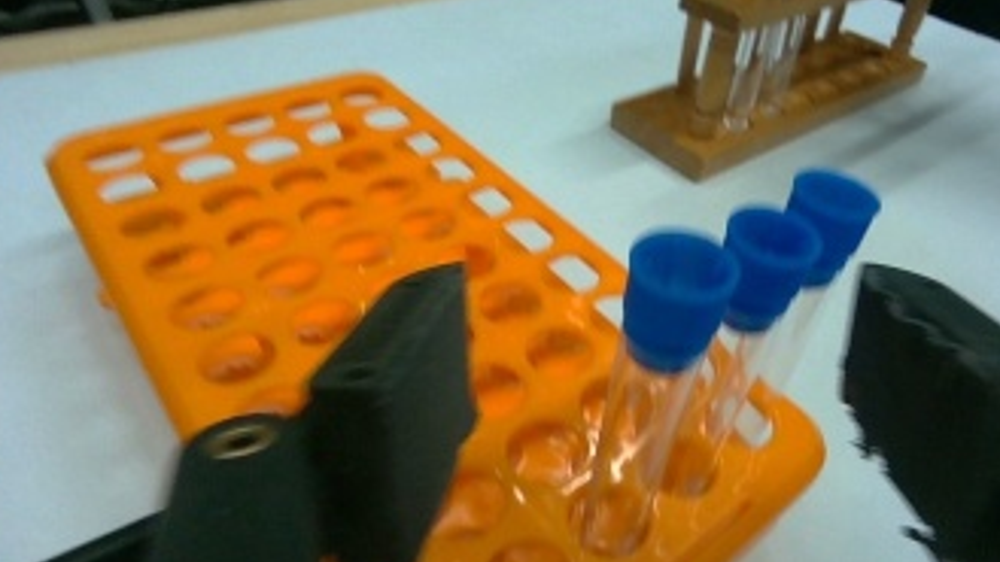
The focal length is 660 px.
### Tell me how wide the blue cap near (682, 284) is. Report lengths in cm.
1.4 centimeters

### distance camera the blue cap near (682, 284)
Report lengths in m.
0.100 meters

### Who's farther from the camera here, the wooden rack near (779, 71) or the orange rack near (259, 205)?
the wooden rack

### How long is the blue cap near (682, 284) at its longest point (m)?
0.022 meters

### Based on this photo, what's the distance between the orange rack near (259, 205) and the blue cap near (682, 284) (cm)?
16.6 centimeters

